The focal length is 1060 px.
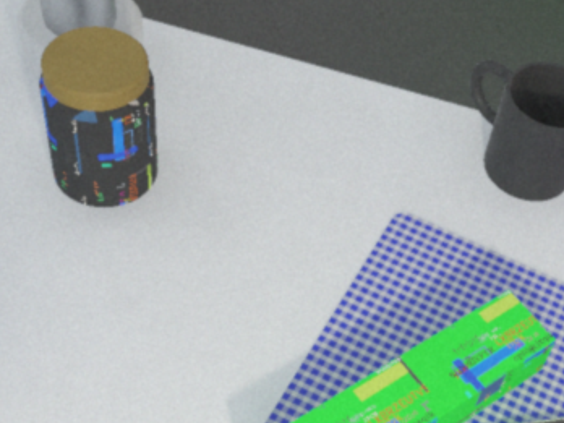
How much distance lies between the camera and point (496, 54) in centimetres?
182.1

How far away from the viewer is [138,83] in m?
0.672

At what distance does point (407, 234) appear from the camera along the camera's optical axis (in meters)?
0.744

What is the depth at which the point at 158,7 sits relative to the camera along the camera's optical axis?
183.0 centimetres

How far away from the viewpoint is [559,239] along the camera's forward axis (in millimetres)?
752

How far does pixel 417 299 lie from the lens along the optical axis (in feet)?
2.327

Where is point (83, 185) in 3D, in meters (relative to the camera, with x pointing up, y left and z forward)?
(0.017, 0.128, 0.722)

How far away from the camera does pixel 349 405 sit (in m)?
0.613

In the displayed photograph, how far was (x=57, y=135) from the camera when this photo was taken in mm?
696

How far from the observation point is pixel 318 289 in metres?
0.712
